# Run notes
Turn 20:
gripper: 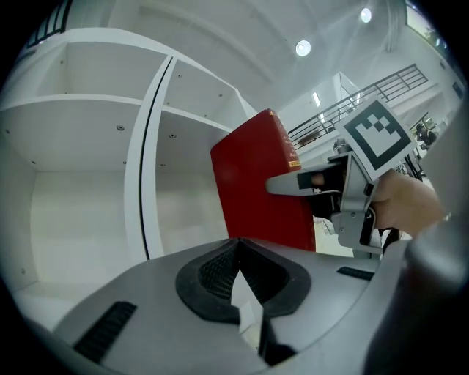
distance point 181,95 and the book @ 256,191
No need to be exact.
About 18 inches
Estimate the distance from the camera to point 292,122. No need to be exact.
About 162 inches
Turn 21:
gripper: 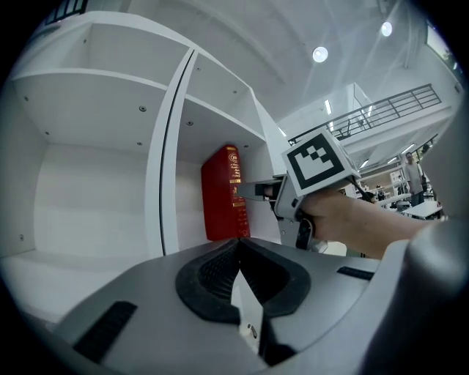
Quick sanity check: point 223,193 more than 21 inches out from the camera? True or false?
False
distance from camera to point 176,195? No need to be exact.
About 13 inches
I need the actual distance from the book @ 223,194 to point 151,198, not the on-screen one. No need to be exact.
About 8 inches
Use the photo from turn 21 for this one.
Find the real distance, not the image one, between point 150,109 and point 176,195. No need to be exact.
About 10 inches
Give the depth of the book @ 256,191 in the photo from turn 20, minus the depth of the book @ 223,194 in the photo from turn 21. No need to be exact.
-4 inches
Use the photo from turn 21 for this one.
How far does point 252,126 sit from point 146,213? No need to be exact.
About 16 inches
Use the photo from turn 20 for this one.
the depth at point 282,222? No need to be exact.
About 6 inches
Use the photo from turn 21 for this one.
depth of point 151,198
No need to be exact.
About 4 inches
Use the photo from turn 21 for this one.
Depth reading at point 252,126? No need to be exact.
About 14 inches
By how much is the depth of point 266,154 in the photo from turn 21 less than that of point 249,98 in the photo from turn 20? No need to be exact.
114 inches
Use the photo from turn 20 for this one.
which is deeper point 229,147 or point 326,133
Point 326,133
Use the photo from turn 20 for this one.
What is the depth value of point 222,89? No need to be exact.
About 14 inches
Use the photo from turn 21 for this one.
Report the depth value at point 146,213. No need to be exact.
About 4 inches
